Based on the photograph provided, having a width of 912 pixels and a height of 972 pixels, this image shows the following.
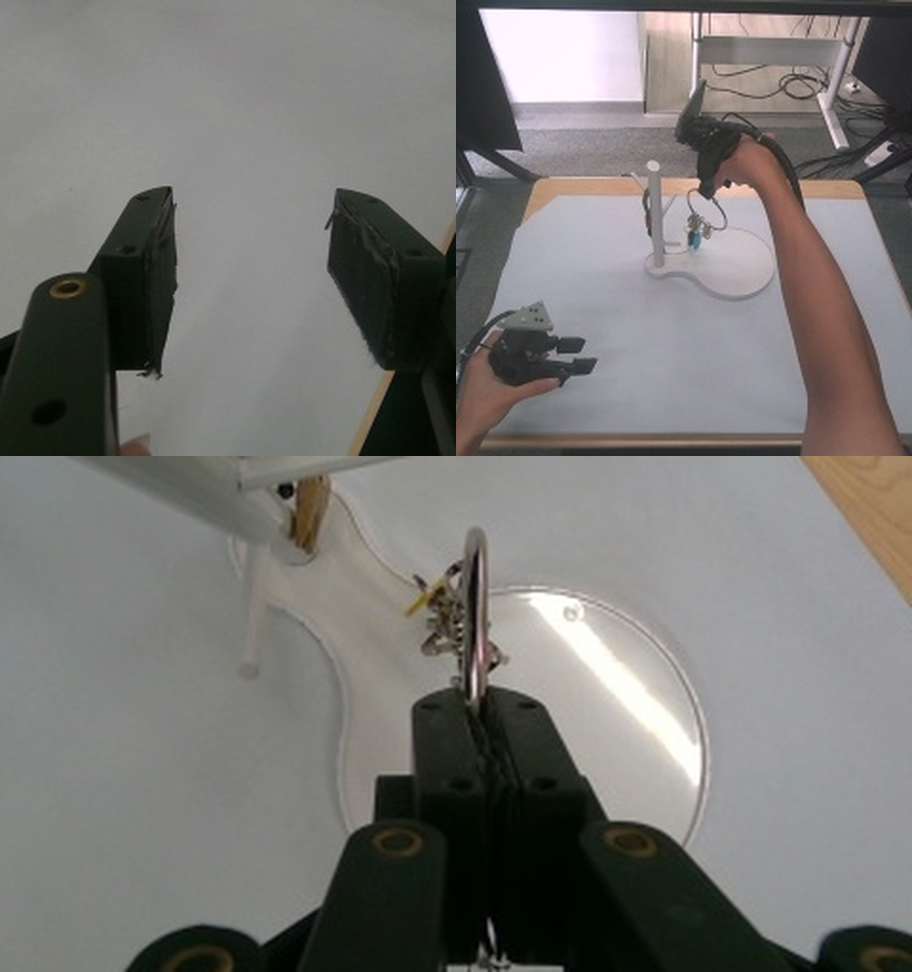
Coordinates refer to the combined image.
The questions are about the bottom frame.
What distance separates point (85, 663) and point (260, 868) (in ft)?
0.418

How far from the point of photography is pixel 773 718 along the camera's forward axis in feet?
0.995

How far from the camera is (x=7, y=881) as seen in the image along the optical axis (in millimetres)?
298

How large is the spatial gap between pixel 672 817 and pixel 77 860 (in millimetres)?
288

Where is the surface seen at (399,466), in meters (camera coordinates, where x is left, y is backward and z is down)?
(0.025, -0.278, -0.111)

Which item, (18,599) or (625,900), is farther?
(18,599)

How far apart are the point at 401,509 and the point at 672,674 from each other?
14.4 cm

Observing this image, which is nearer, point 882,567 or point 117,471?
point 117,471

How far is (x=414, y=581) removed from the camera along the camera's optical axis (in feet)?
0.922

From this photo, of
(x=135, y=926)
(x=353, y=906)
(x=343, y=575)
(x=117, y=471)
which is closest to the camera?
(x=353, y=906)

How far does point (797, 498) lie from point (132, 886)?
36.0 centimetres

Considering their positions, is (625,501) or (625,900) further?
(625,501)

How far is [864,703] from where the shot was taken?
0.304 m

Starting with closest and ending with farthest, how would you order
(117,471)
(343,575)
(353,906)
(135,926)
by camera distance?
(353,906) → (117,471) → (343,575) → (135,926)

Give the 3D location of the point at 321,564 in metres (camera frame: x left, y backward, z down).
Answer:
(0.060, -0.276, -0.066)

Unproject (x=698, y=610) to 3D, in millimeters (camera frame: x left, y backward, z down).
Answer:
(-110, -293, -47)

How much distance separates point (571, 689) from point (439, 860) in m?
0.231

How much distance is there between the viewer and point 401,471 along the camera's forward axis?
279mm

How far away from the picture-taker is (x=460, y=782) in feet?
0.278

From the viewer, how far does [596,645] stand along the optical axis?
0.291 m

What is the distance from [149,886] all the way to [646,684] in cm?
25.7

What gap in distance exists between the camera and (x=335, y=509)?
27.5 cm

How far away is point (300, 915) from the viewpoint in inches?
12.12
